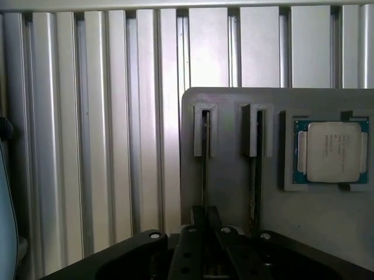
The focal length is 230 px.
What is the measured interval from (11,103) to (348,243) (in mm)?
279

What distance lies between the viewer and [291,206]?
0.563 ft

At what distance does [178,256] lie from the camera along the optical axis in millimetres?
84

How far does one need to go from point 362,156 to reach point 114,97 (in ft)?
0.606

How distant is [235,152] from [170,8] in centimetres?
12.1

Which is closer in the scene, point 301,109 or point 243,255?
point 243,255

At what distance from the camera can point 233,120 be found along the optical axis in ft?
0.558

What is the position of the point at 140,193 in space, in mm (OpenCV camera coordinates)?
(-37, 40, 181)

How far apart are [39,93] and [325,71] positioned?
0.222 metres

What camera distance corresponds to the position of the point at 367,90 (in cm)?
17.0

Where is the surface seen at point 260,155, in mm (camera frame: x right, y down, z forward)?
(48, 8, 150)

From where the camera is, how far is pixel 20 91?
0.576 ft

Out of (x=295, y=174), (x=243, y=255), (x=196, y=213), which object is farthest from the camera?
(x=295, y=174)

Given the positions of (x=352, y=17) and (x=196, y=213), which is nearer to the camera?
(x=196, y=213)

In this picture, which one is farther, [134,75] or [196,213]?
[134,75]

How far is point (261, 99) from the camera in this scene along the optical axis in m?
0.170

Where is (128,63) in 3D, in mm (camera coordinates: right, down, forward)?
(-45, -61, 178)

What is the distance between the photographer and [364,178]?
16.0 cm

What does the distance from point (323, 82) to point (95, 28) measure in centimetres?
18.0

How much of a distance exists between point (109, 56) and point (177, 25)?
2.30 inches

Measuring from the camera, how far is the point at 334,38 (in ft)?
0.583

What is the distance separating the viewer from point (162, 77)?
6.95 inches

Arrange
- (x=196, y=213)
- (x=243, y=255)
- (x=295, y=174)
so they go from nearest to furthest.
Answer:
1. (x=243, y=255)
2. (x=196, y=213)
3. (x=295, y=174)
